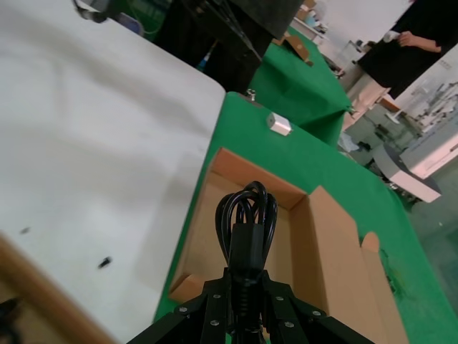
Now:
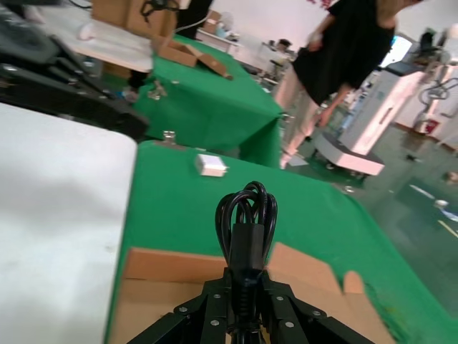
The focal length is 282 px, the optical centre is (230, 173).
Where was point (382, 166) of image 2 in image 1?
[439, 196]
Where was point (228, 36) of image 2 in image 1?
[317, 26]
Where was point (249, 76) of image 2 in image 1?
[328, 67]
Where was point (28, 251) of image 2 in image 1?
[154, 132]
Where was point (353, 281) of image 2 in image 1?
[372, 240]
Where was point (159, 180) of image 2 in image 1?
[239, 121]
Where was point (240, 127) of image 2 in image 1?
[307, 109]
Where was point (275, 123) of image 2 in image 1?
[340, 115]
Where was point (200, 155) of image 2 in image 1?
[272, 113]
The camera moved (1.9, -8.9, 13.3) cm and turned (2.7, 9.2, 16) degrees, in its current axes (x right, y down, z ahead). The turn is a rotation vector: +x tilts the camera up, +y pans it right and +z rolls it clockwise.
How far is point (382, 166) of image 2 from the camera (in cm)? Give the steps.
In image 1: (439, 196)
Lens distortion: small
Without the rotation = (439, 196) rotated by (-2.7, -9.2, -16) degrees = (376, 159)
Shift in y = 159 - 166 = -7 px, too small to triangulate
Depth ≈ 303.4 cm
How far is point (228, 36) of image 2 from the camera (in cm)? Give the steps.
In image 1: (317, 26)
Lens distortion: small
Without the rotation = (317, 26) rotated by (-2.7, -9.2, -16) degrees = (229, 34)
Shift in y = 34 - 36 = -2 px, too small to triangulate
Depth ≈ 418.7 cm
